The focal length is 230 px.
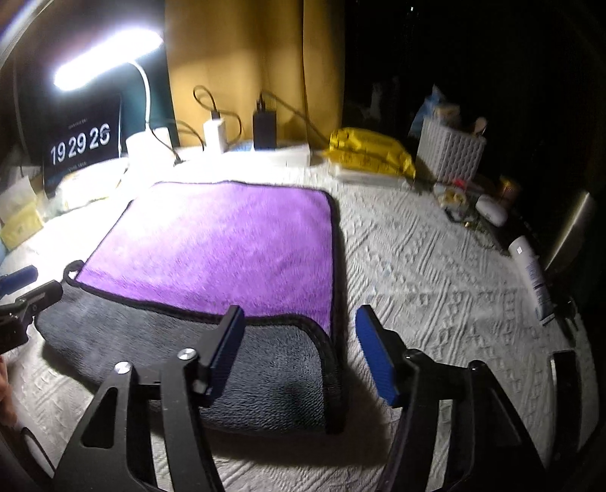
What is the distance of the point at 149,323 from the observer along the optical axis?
154 millimetres

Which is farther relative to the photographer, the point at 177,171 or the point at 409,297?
the point at 177,171

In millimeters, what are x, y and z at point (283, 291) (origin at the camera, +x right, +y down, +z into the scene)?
(-14, 37, 194)

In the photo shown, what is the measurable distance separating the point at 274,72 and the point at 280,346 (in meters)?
0.402

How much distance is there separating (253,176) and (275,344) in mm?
270

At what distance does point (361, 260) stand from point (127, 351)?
9.02 inches

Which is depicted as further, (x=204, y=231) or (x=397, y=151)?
(x=397, y=151)

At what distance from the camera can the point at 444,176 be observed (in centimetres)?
32.7

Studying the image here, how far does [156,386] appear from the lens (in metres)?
0.058

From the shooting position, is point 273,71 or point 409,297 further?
point 273,71

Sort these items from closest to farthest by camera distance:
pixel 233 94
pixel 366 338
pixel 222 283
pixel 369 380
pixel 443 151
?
1. pixel 366 338
2. pixel 369 380
3. pixel 222 283
4. pixel 443 151
5. pixel 233 94

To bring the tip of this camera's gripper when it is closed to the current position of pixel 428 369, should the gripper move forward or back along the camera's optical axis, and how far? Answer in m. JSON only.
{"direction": "back", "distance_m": 0.065}

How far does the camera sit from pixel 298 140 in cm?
40.6

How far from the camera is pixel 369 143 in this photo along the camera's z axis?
1.027 ft

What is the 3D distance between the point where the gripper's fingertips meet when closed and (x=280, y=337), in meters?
0.038

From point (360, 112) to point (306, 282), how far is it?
1.151ft

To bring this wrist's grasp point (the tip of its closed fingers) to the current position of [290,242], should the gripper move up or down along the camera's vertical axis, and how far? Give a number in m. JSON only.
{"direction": "up", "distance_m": 0.042}

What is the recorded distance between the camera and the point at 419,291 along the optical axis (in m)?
0.201

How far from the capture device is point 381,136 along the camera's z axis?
1.121 feet

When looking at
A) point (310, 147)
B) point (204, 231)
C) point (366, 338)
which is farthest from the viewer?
point (310, 147)

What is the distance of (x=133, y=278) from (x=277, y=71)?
375 mm

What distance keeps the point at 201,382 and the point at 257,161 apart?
1.179 feet

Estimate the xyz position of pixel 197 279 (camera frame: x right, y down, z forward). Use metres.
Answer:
(-0.094, 0.029, 0.198)

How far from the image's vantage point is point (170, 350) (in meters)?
0.141

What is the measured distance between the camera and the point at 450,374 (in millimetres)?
63

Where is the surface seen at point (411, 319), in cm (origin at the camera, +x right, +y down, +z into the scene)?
(9.6, 6.3, 18.0)

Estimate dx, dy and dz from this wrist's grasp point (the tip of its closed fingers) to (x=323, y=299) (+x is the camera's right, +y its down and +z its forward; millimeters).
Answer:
(18, 6, 62)
